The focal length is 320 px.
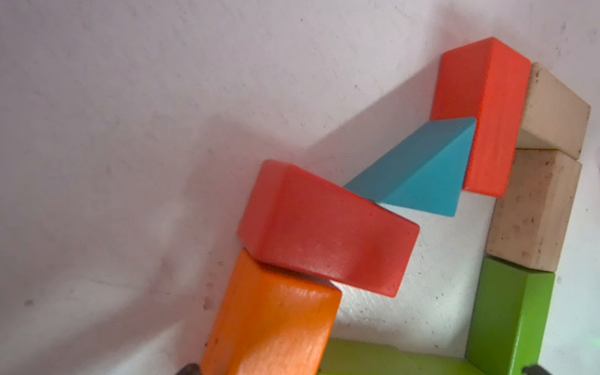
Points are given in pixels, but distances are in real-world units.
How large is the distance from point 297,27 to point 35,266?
0.11 m

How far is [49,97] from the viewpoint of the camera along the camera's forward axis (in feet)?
0.33

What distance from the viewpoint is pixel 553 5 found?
173mm

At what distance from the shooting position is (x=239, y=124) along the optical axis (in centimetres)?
11.8

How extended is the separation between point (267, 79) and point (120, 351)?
0.319 feet

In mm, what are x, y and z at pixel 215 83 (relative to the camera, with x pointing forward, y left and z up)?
(114, 26, 32)

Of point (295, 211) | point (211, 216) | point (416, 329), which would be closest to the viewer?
point (295, 211)

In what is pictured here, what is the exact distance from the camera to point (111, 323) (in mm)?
112

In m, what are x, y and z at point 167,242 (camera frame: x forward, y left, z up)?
(0.115, 0.042, -0.017)

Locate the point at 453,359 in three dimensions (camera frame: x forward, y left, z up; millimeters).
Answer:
(166, -88, -92)

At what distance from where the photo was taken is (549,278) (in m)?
0.15

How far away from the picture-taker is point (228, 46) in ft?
0.37

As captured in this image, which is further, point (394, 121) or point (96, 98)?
point (394, 121)

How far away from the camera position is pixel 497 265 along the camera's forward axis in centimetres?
16.4

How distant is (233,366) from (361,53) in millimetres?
115

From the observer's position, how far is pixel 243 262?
112 millimetres

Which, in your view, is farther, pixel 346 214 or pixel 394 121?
pixel 394 121

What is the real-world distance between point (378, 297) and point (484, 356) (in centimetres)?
8.0

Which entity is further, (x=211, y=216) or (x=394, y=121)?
(x=394, y=121)

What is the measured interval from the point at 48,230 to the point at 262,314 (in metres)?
0.06

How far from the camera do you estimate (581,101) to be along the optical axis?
14.8 cm

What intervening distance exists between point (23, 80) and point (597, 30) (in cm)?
30.3

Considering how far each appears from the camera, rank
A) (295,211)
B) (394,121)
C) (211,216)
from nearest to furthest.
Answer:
(295,211)
(211,216)
(394,121)
